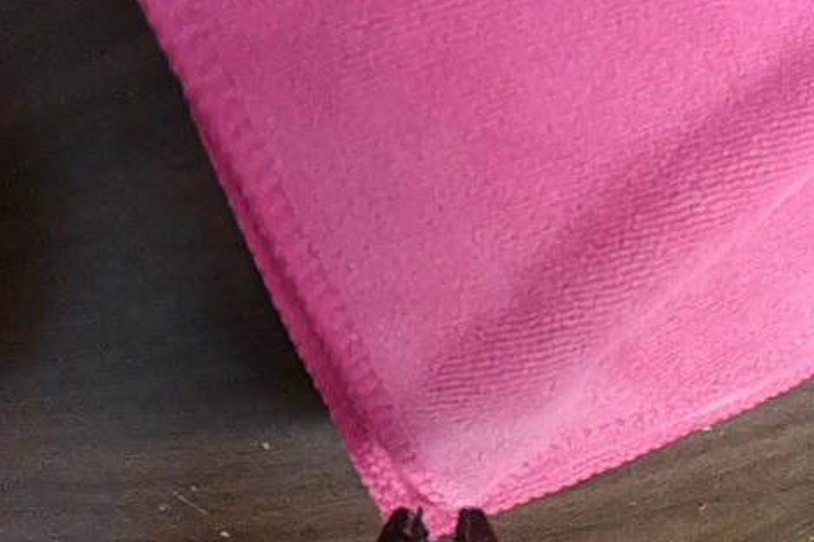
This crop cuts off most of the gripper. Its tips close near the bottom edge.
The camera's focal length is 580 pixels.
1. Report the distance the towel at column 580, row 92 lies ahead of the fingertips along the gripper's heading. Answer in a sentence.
The along-axis distance from the fingertips to the towel works out to 2.7 centimetres.
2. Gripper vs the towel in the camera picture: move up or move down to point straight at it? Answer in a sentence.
In my own camera frame, to point at the towel I have to go up.
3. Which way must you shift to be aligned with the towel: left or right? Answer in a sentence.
To line up with the towel, the gripper must shift right.
